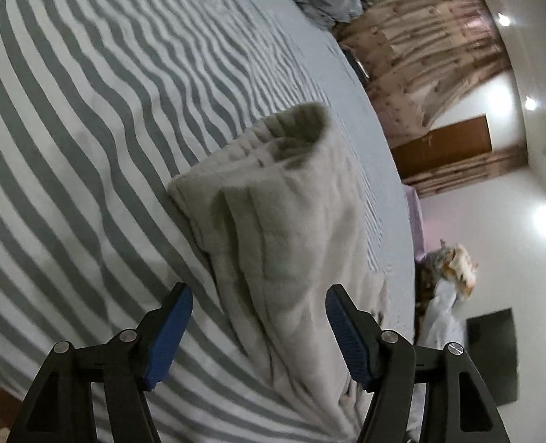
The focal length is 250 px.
Query: Is the spot at pixel [213, 222] at a shallower depth than the spot at pixel [120, 186]? (yes/no)
Result: no
Query: which is nearer, the spot at pixel [183, 119] or the spot at pixel [351, 319]
Result: the spot at pixel [351, 319]
Query: Can you tell me whether the spot at pixel [296, 253] or the spot at pixel [81, 151] is closer to the camera?
Result: the spot at pixel [81, 151]
Query: Is the gap between the camera and the spot at pixel [168, 208] smaller than 200 millimeters? (yes/no)
Result: yes
Query: Straight-line distance, the spot at pixel [351, 319] to the spot at pixel [168, 208]? I need it in mm.
Result: 95 millimeters
